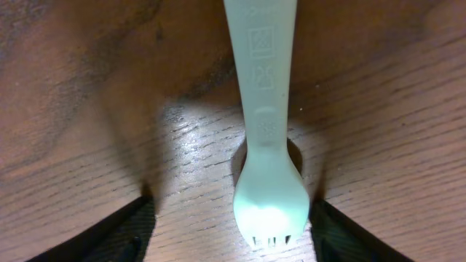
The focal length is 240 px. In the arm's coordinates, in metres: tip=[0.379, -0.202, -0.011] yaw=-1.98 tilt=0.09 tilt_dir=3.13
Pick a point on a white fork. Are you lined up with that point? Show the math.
White fork: at (271, 201)
Spot straight below the gripper: (230, 212)
Error right in the image ~ 0.013 m
Error up in the image ~ 0.018 m
Image right, in the arm's axes = (cos(yaw), sin(yaw)) = (cos(-1.98), sin(-1.98)) = (-0.398, -0.917)
Image up, in the arm's axes = (-sin(yaw), cos(yaw)) = (0.917, -0.398)
Move = error right * image right + error up * image up = 0.013 * (-0.398, -0.917) + 0.018 * (0.917, -0.398) = (0.011, -0.019) m
Goal = tip + move = (0.379, -0.202) + (0.011, -0.019) = (0.390, -0.221) m
Distance to move = sqrt(0.011**2 + (-0.019)**2) = 0.022 m
Lined up (within 0.02 m)? 0.022 >= 0.02, so no
